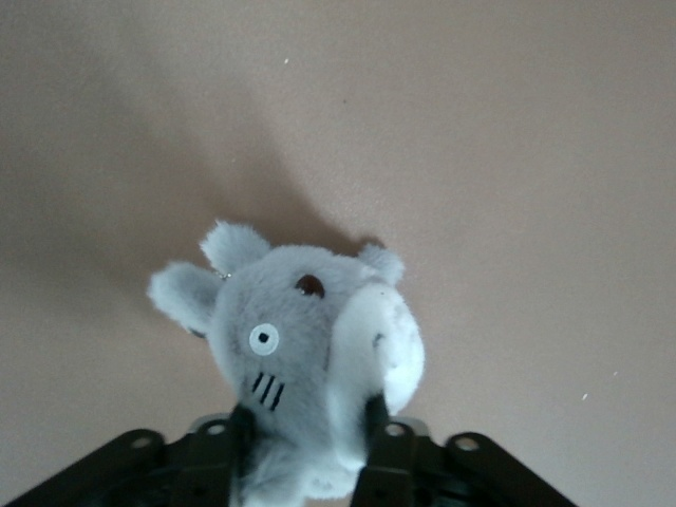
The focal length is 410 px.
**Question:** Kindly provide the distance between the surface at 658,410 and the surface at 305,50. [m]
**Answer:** 0.322 m.

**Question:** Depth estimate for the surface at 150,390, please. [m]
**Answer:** 0.179 m.

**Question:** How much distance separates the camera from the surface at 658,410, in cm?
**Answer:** 28.0 cm.

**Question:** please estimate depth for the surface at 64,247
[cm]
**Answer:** 14.9 cm.

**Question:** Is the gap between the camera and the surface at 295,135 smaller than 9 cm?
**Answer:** Nope.

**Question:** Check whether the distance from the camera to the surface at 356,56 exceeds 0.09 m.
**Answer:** Yep.

